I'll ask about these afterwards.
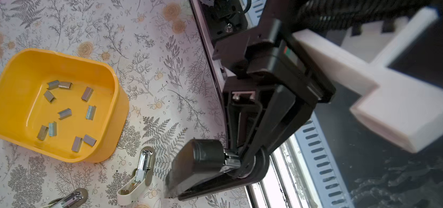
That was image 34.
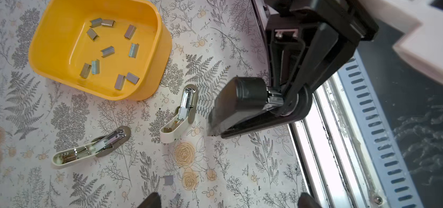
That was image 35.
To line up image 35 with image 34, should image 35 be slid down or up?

Down

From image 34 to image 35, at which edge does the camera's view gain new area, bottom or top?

Bottom

